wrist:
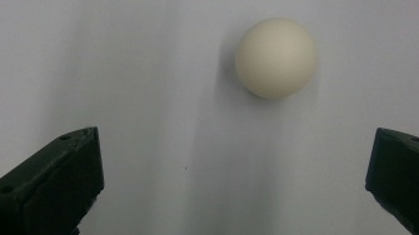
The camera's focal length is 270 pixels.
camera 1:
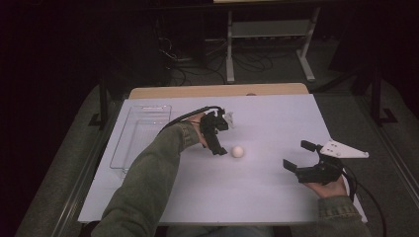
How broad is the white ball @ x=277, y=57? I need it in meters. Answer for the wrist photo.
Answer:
0.039 m
